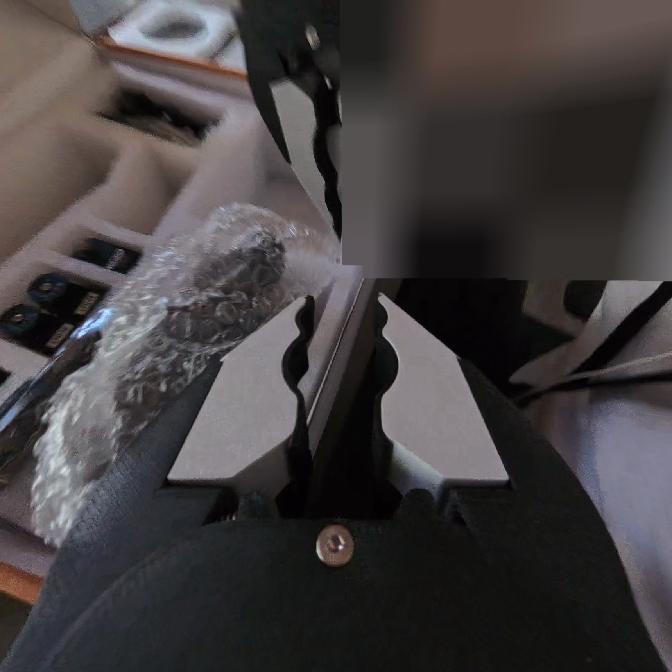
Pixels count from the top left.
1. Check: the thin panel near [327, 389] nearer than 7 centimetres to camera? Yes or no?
No.
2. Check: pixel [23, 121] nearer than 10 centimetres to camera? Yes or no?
No.
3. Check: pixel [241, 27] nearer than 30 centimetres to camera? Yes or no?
Yes.
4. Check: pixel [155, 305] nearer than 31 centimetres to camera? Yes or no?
Yes.
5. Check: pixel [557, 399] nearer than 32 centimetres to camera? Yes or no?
Yes.
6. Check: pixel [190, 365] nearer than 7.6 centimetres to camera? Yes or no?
No.
